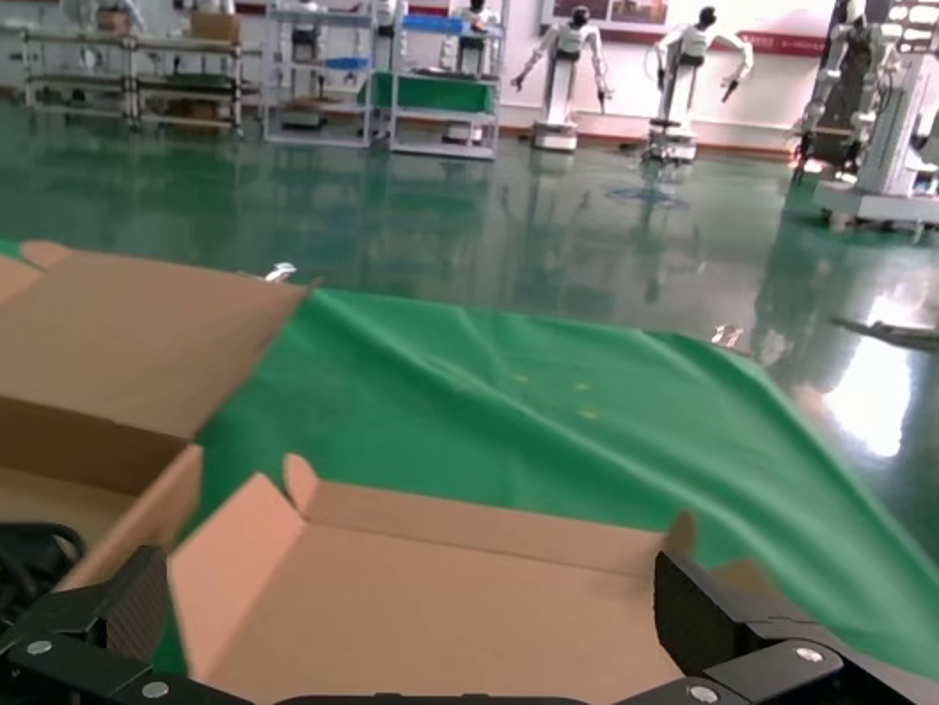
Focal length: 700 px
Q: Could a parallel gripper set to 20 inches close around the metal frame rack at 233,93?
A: Nope.
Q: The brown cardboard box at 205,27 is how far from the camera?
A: ~184.9 inches.
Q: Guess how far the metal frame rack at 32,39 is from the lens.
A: ~201.0 inches.
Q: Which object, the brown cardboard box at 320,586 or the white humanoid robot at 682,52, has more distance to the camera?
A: The white humanoid robot.
